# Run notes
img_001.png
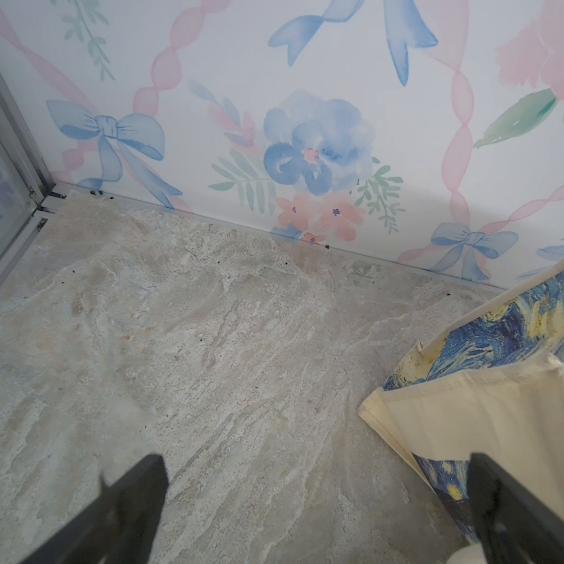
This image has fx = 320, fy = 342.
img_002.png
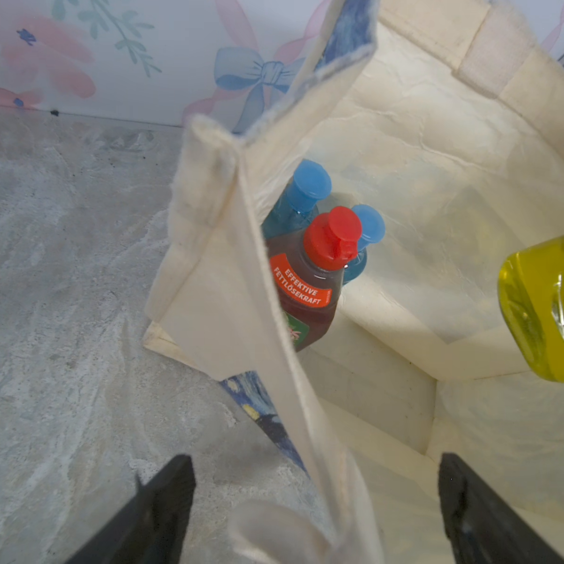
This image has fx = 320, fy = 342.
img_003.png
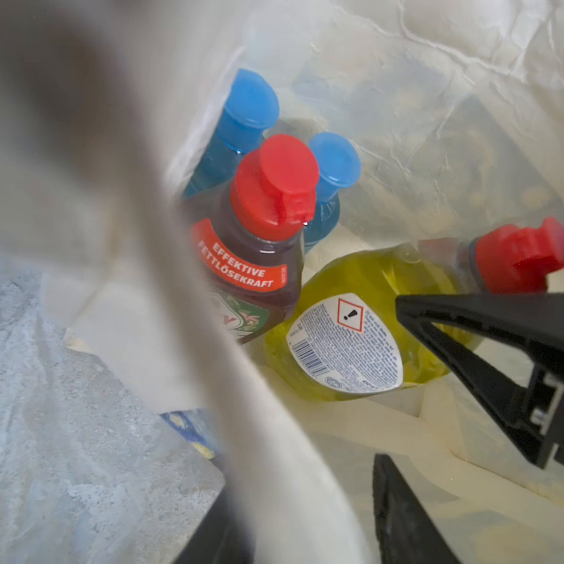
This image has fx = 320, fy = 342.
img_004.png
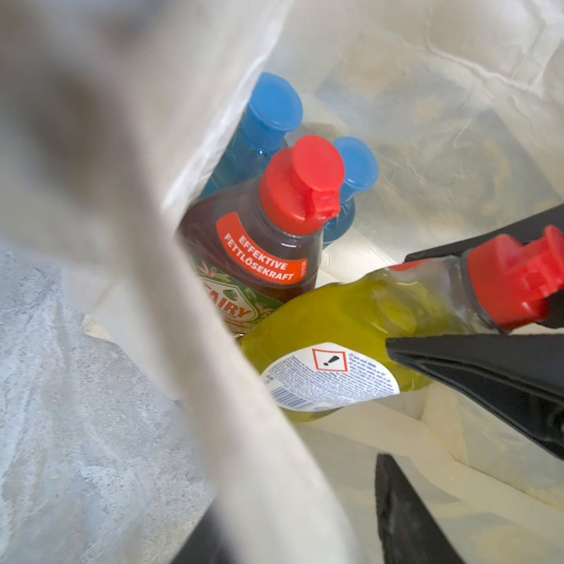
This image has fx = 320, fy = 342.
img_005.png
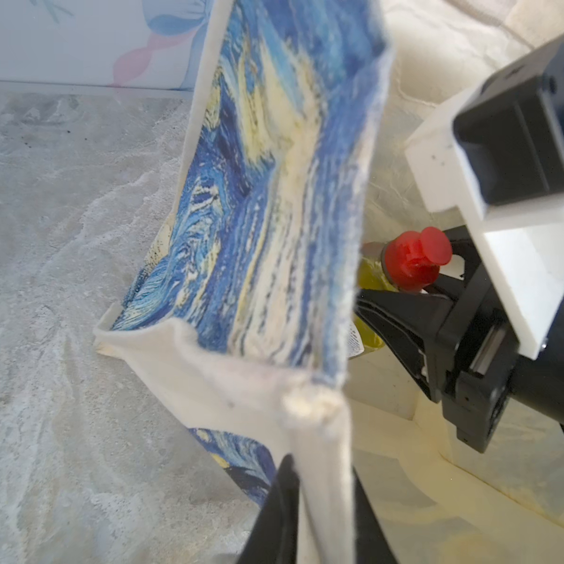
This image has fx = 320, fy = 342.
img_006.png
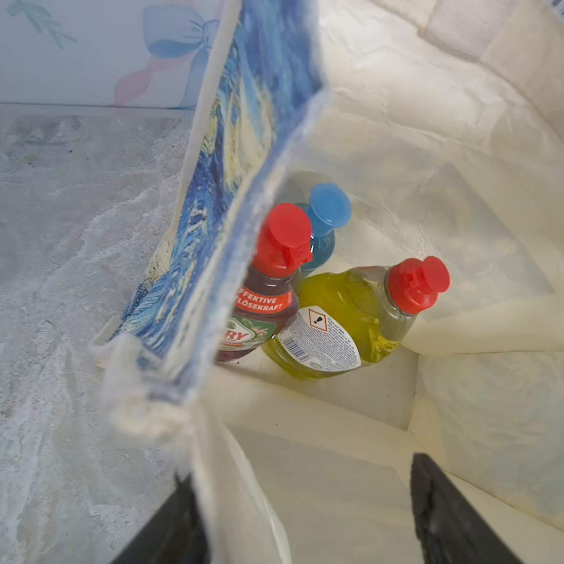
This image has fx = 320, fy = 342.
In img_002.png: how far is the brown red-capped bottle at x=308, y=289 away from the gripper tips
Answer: 110 mm.
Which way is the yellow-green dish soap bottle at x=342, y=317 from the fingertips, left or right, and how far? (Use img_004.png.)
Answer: 11 mm to the right.
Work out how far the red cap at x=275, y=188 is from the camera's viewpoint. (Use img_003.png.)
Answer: 101 mm.
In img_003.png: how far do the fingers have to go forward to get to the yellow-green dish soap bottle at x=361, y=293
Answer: 87 mm.
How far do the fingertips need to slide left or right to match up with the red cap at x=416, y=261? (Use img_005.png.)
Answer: 54 mm to the right.
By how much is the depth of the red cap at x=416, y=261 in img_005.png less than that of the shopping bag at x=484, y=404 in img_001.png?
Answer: 52 mm.
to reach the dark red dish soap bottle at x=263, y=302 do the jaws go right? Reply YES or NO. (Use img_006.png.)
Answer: NO.
